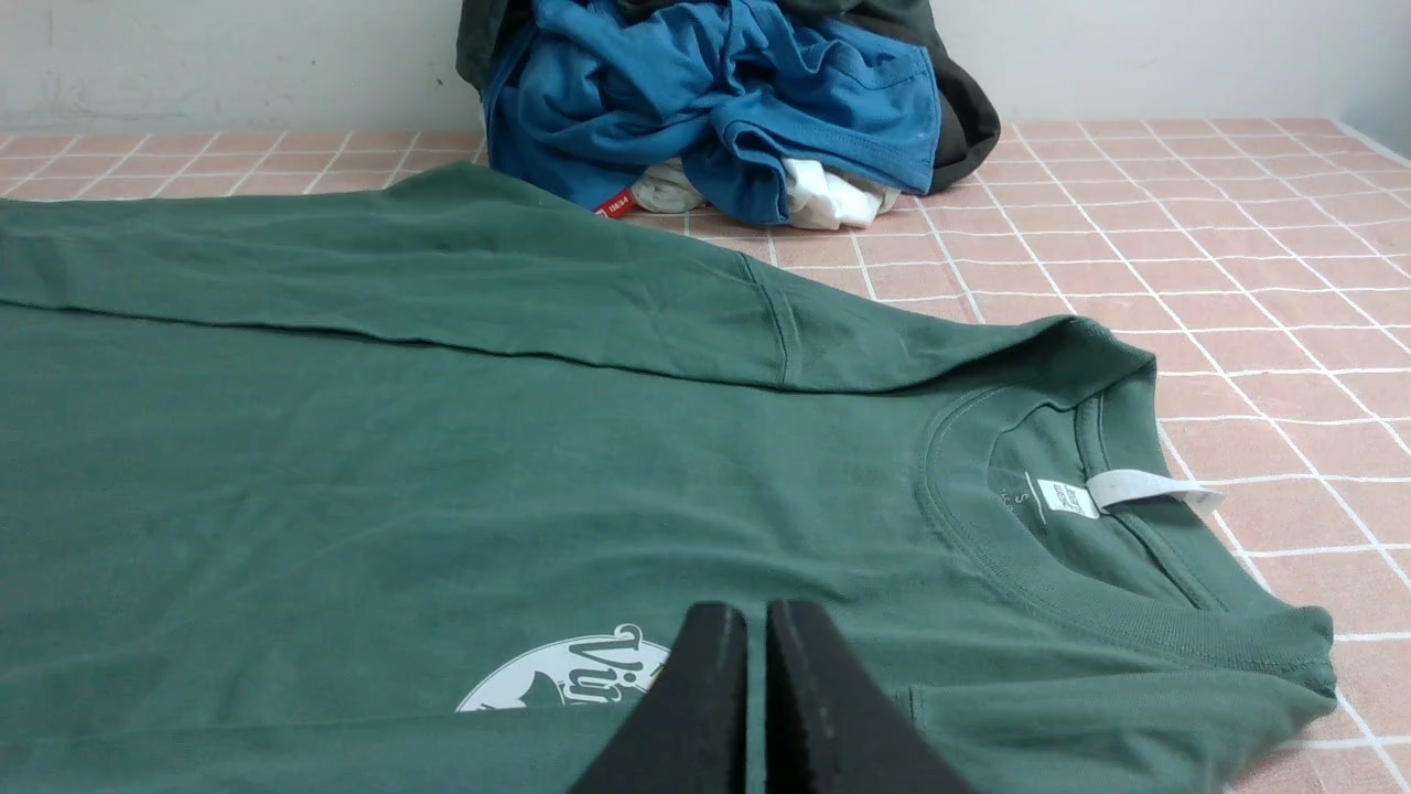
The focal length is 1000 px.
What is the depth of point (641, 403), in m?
0.425
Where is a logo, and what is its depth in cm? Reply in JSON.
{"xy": [600, 668], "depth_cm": 31.4}
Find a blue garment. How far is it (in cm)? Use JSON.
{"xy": [728, 86], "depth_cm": 57.9}
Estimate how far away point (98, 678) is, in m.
0.315
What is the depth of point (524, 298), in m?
0.484
